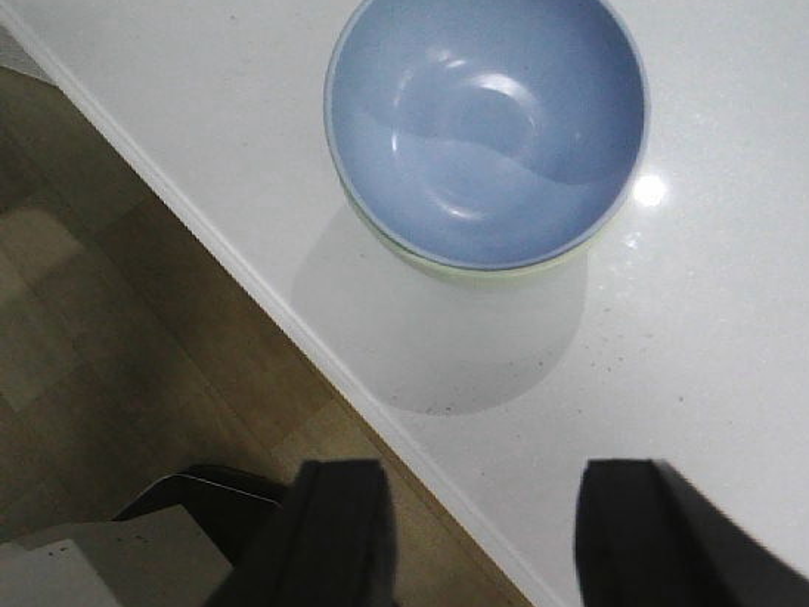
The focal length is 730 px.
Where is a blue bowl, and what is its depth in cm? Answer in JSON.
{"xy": [483, 101], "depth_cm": 35.7}
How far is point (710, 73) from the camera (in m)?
0.403
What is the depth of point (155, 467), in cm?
104.1
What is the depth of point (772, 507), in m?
0.321
